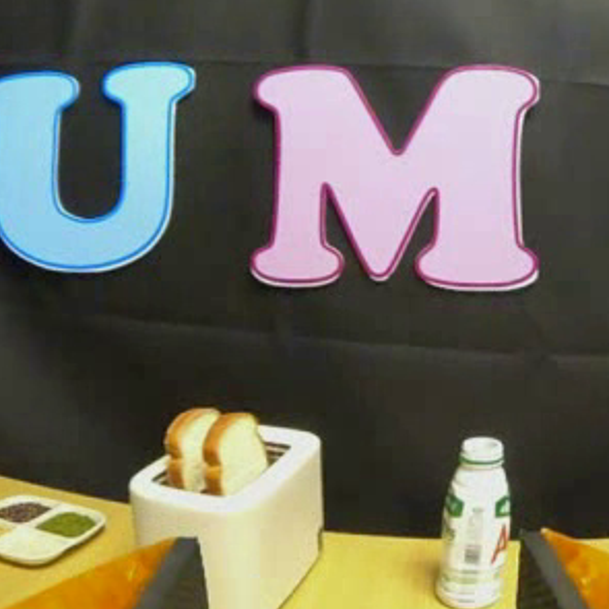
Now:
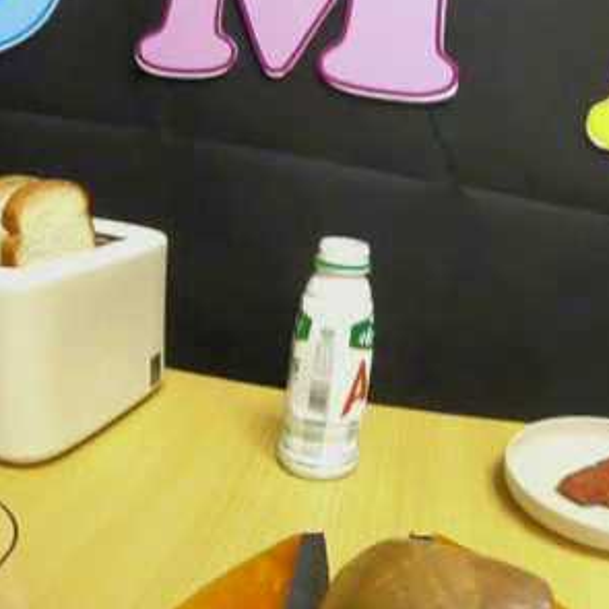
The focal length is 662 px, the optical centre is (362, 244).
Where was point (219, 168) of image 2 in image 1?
[339, 361]
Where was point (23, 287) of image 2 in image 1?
[237, 512]
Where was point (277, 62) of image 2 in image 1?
[380, 268]
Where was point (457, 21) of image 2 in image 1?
[531, 215]
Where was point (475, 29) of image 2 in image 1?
[547, 218]
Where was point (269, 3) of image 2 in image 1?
[365, 214]
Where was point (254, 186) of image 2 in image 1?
[371, 374]
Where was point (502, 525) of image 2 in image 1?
out of view
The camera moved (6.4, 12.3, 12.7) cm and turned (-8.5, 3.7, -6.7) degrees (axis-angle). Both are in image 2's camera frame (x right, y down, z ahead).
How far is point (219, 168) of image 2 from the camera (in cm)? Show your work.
Match in image 1: (339, 361)
Lens distortion: too large to triangulate
Depth by eye: about 68.0 cm
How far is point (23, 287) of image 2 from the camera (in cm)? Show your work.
Match in image 1: (237, 512)
Lens distortion: too large to triangulate
Depth by eye: about 38.9 cm
